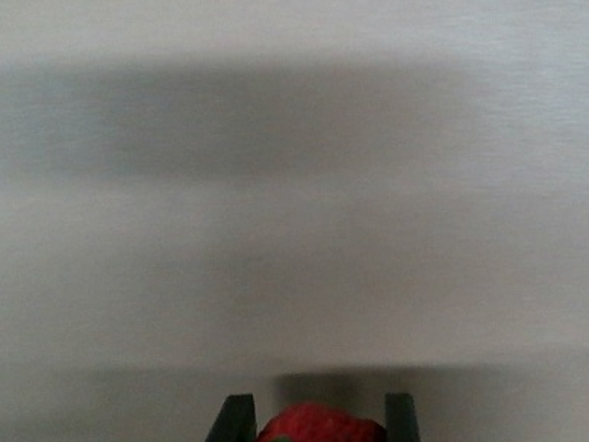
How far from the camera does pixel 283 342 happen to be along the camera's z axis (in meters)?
0.170

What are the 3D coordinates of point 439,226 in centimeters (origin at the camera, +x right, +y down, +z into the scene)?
(4.0, 0.1, 15.6)

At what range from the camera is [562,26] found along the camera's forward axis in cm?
14.2

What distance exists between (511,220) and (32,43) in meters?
0.137

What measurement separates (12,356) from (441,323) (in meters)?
0.127

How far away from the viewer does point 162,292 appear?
0.172 metres

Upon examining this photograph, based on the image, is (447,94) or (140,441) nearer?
(447,94)

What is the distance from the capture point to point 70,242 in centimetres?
17.4

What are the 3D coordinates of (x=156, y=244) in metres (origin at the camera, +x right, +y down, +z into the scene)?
(-0.038, 0.007, 0.170)

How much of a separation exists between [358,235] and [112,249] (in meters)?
0.070

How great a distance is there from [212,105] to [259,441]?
0.290 feet

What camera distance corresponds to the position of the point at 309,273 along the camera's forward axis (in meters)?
0.165

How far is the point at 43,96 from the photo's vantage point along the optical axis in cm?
16.7

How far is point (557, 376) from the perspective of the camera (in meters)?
0.159

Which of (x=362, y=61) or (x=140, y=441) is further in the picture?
(x=140, y=441)

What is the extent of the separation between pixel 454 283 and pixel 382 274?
20mm

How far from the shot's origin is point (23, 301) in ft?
0.590

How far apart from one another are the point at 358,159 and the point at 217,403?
0.274 feet

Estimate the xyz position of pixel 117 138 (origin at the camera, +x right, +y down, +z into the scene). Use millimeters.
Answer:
(-48, -23, 166)

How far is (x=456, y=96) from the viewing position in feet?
0.490
